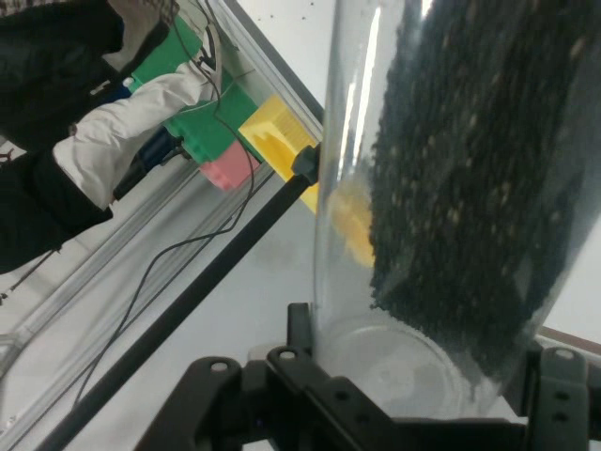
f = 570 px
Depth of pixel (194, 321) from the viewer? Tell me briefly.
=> From the lens, pixel (194, 321) is about 1.81 m away.
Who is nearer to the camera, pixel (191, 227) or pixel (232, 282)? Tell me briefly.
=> Of pixel (191, 227) and pixel (232, 282), the lower depth value goes to pixel (232, 282).
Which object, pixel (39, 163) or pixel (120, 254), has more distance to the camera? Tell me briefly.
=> Looking at pixel (39, 163) and pixel (120, 254), the one further back is pixel (120, 254).
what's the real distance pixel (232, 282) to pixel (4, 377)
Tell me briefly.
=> Measured in 3D, the distance from pixel (232, 282) to pixel (4, 377) is 2.02 m.
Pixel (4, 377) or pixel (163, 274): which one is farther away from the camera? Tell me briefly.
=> When pixel (4, 377) and pixel (163, 274) are compared by camera distance, the farther is pixel (4, 377).
